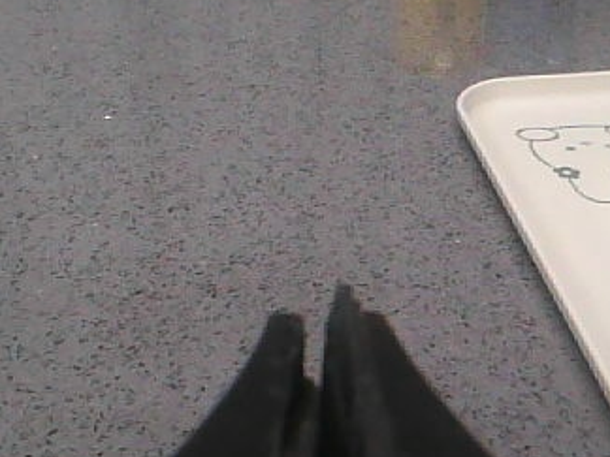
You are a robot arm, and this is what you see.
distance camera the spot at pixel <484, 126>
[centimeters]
Depth: 47.5cm.
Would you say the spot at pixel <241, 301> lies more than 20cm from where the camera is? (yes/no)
Yes
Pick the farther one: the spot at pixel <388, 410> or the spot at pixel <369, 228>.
The spot at pixel <369, 228> is more distant.
